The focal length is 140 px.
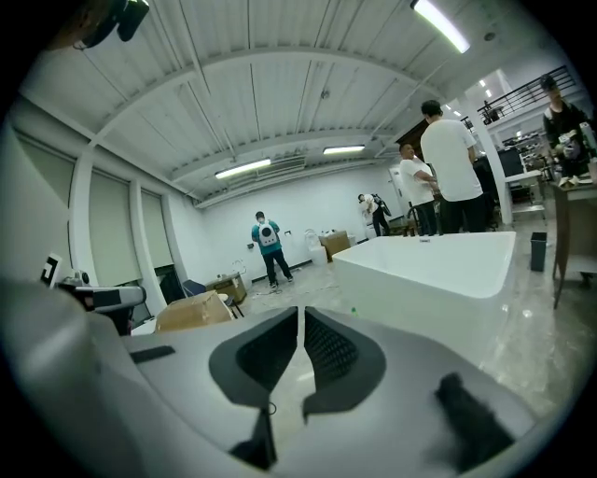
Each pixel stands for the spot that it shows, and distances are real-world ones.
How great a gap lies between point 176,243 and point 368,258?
3351 mm

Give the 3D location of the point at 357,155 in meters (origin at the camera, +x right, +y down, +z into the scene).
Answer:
(1.941, -2.816, 4.194)

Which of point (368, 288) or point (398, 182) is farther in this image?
point (398, 182)

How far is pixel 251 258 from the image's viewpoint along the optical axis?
12.999 feet

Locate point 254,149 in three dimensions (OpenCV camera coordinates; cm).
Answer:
(-90.5, -173.2, 242.2)

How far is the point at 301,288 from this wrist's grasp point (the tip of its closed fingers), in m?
2.470

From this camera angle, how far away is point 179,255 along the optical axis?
7.435 ft

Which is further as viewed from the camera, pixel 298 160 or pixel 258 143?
pixel 298 160

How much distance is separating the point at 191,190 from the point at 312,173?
3.308 metres

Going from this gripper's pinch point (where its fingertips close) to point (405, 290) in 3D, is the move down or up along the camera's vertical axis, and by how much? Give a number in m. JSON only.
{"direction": "down", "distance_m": 0.222}

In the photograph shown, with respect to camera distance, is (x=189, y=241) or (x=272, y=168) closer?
(x=189, y=241)

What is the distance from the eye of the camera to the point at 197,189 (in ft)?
10.639

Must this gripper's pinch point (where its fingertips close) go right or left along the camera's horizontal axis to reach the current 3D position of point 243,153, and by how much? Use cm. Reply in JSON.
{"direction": "left", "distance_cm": 109.5}

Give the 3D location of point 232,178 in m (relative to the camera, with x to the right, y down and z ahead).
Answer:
(-1.857, -1.634, 3.481)

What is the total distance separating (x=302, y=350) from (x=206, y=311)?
2.848ft

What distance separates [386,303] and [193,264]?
3.426m

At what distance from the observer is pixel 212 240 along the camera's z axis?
12.418ft

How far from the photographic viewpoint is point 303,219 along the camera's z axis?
13.960 feet

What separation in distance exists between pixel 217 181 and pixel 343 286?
3862 millimetres

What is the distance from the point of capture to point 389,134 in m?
2.920

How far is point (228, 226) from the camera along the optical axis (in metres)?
3.893

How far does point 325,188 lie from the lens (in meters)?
4.392

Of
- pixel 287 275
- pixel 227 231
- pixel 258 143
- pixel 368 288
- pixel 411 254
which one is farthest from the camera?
pixel 227 231

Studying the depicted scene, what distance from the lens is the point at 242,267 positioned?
3623 millimetres

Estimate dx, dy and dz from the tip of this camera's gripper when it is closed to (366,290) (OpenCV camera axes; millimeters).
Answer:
(534, 369, 930)

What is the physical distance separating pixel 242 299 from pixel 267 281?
1043 mm

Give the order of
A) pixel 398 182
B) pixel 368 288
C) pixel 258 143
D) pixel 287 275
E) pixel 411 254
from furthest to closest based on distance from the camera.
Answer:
pixel 398 182, pixel 287 275, pixel 258 143, pixel 411 254, pixel 368 288
